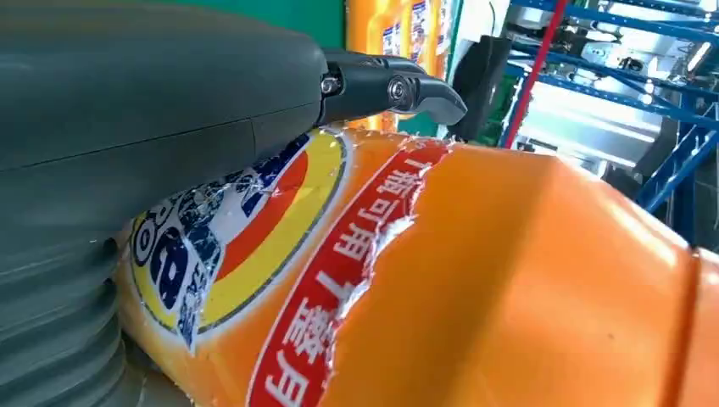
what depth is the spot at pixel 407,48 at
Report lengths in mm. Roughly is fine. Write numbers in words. Five hundred sixty-four millimetres
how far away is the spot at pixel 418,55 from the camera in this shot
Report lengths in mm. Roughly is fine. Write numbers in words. Five hundred ninety-two millimetres
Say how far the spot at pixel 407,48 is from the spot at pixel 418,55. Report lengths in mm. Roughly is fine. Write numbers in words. Thirty-five millimetres
